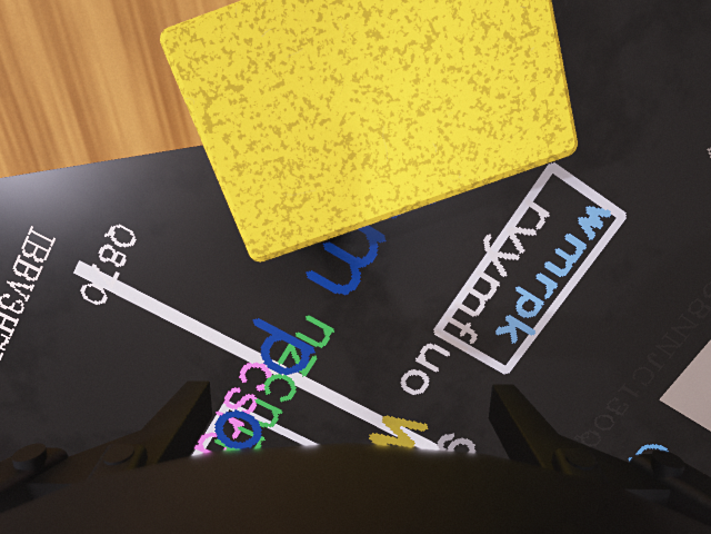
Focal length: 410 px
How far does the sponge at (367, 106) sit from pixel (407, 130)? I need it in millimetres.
around 13 millimetres

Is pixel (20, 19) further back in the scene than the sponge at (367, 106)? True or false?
true

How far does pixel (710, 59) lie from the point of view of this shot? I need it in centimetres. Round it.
around 16 centimetres

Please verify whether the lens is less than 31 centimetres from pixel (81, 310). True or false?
true

